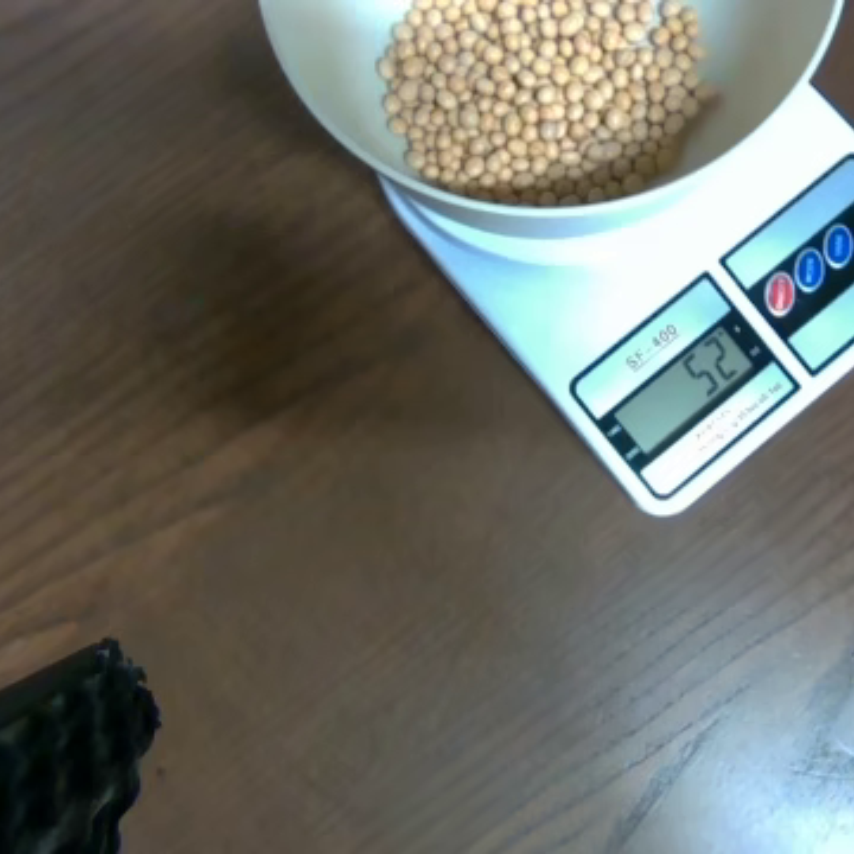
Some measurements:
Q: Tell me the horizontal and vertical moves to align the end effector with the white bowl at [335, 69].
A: 5.8 centimetres left and 6.6 centimetres up
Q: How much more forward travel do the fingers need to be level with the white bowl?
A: approximately 20.5 centimetres
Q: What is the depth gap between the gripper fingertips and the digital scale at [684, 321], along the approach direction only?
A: approximately 20.3 centimetres
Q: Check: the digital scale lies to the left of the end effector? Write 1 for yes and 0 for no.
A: 0
